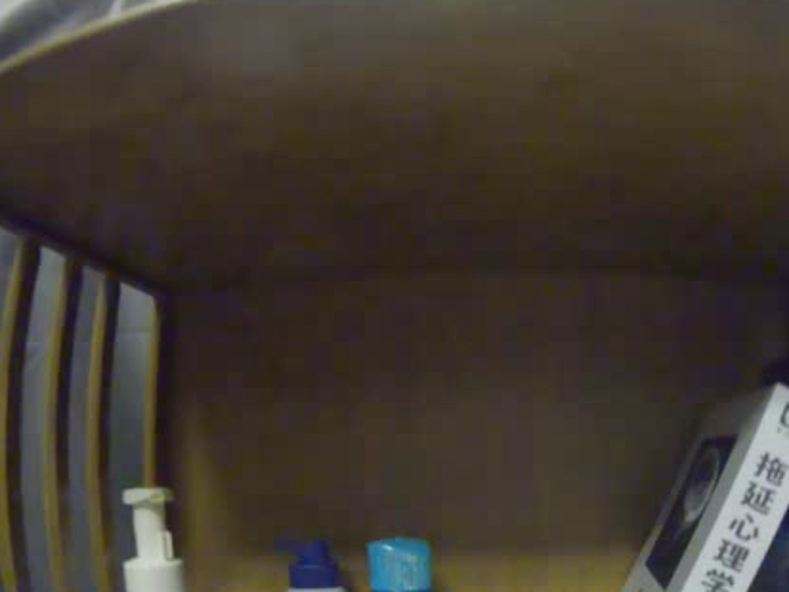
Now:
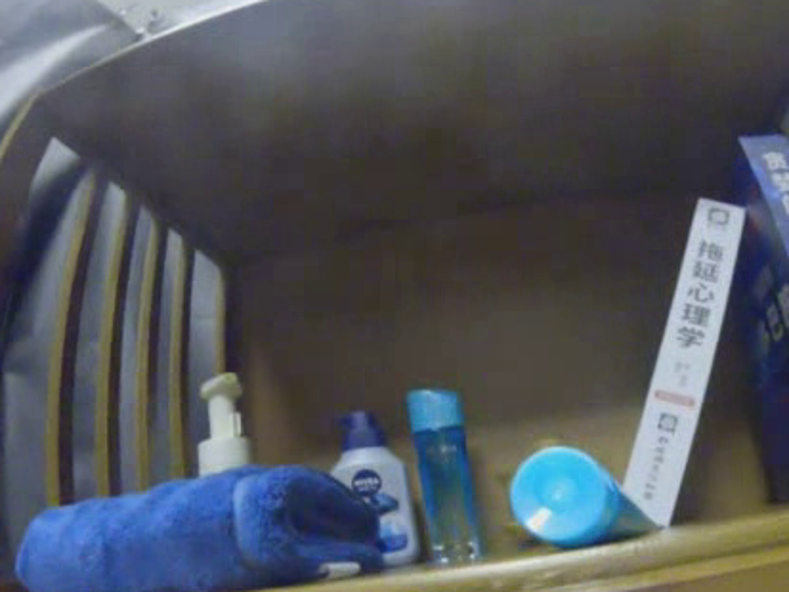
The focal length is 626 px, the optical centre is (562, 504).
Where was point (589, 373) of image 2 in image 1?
[573, 505]
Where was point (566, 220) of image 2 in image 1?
[581, 296]
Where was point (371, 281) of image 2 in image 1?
[333, 345]
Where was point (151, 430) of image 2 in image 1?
[68, 543]
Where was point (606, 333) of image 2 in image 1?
[603, 454]
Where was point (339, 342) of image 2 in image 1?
[289, 421]
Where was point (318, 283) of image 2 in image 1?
[269, 336]
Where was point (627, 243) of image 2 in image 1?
[648, 339]
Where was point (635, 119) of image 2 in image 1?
[707, 209]
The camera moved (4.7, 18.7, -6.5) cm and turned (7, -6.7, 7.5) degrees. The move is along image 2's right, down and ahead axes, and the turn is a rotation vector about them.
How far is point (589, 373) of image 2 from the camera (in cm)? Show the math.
Same point in image 1: (573, 505)
Lens distortion: too large to triangulate
Depth by eye ≈ 54.9 cm
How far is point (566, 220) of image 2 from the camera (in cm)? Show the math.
Same point in image 1: (581, 296)
Lens distortion: too large to triangulate
Depth by eye ≈ 56.5 cm
